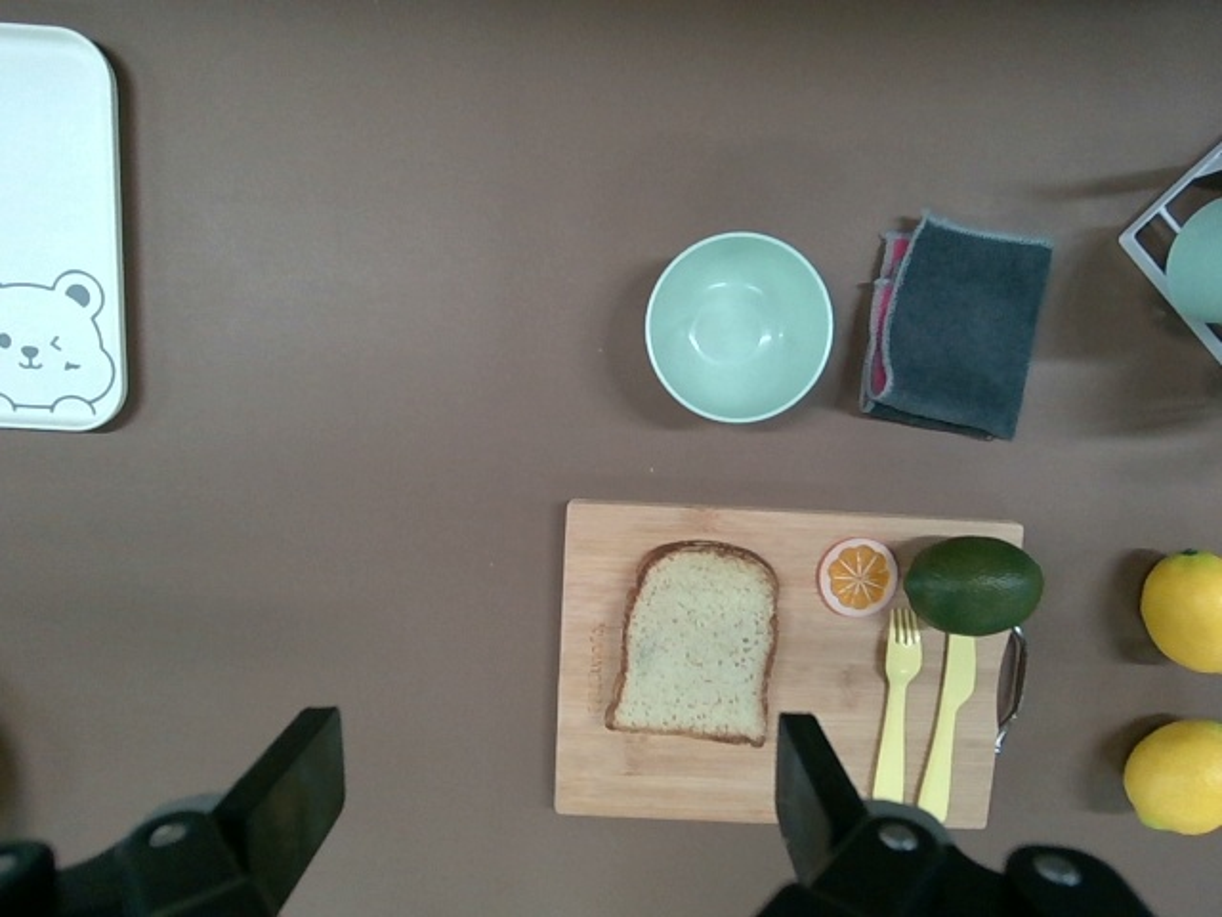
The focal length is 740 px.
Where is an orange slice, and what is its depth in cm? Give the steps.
Position in the image: (860, 574)
Opposite edges: (818, 576), (898, 576)
Apparent size = 898 - 818 = 80 px
True size: about 5.7 cm
Distance = focal length * true size / apparent size = 740 * 5.7 / 80 = 52.7 cm
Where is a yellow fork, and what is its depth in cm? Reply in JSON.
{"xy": [902, 631], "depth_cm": 52.7}
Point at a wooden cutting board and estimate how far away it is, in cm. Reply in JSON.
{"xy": [829, 677], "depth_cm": 54.0}
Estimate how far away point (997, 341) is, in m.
0.506
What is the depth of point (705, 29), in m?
0.499
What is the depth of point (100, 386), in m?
0.520
